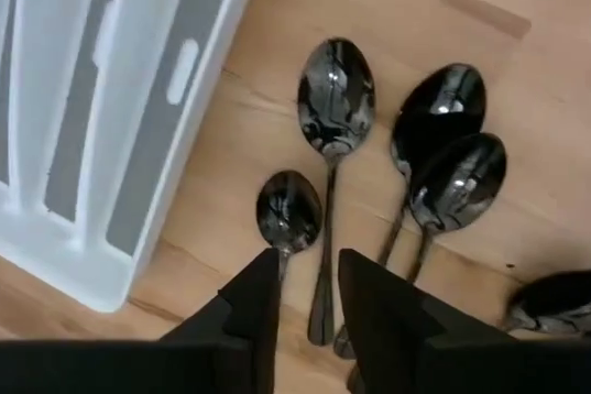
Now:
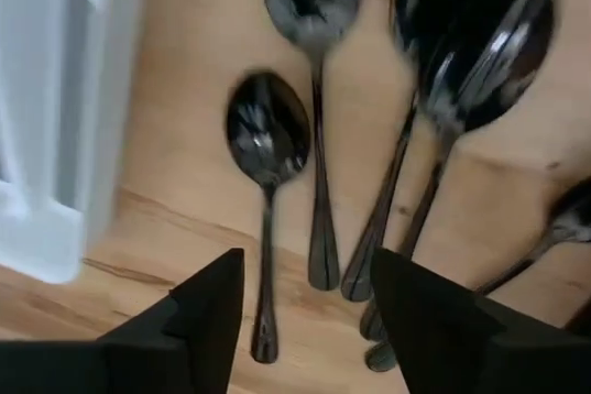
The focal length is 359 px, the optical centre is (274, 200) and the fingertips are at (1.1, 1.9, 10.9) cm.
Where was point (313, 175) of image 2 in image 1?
[321, 250]
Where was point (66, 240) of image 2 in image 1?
[115, 278]
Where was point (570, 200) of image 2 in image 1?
[523, 294]
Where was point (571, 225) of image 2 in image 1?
[523, 315]
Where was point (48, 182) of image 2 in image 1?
[105, 226]
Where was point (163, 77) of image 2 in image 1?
[211, 159]
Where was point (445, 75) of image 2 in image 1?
[427, 190]
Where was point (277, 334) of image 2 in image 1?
[275, 378]
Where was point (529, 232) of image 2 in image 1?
[492, 316]
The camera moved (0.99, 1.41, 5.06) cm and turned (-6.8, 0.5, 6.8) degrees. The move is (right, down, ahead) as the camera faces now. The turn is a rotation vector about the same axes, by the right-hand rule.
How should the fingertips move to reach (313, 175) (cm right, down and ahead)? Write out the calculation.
Match in image 1: (321, 250)
Lens distortion: small
Corrected for the turn = (321, 250) rotated by (6.8, -0.5, -6.8) degrees = (320, 201)
Shift in y = 201 - 175 = 26 px
Pixels from centre = 201 - 200 = 1 px
Depth = (focal length * move down - pixels from centre * move ahead) / shift = (359 * 1.41 - 1 * 5.06) / 26 = (506.19 - 5.06) / 26 = 501.13 / 26 = 19.3 cm
Right of the camera = (x - centre x) * depth / focal length = (313 - 274) * 19.3 / 359 = 2.1 cm
Down from the camera = (y - centre y) * depth / focal length = (175 - 200) * 19.3 / 359 = -1.3 cm
Offset = (right, down, depth) - fingertips = (2.1, -1.3, 19.3) - (1.1, 1.9, 10.9) = (1.0, -3.2, 8.4) cm
If I closed now, would that point be between the fingertips? no
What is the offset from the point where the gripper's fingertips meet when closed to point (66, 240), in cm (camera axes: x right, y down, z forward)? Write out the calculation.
Match in image 1: (115, 278)
Lens distortion: small
Corrected for the turn = (115, 278) rotated by (6.8, -0.5, -6.8) degrees = (122, 253)
Shift in x = 122 - 66 = 56 px
Pixels from centre = 122 - 274 = -152 px
Depth = (focal length * move right - pixels from centre * move ahead) / shift = (359 * 0.99 - (-152) * 5.06) / 56 = (355.41 - (-769.12)) / 56 = 1124.53 / 56 = 20.1 cm
Right of the camera = (x - centre x) * depth / focal length = (66 - 274) * 20.1 / 359 = -11.6 cm
Down from the camera = (y - centre y) * depth / focal length = (240 - 200) * 20.1 / 359 = 2.2 cm
Offset = (right, down, depth) - fingertips = (-11.6, 2.2, 20.1) - (1.1, 1.9, 10.9) = (-12.7, 0.3, 9.2) cm
If I closed now, would that point be between the fingertips? no
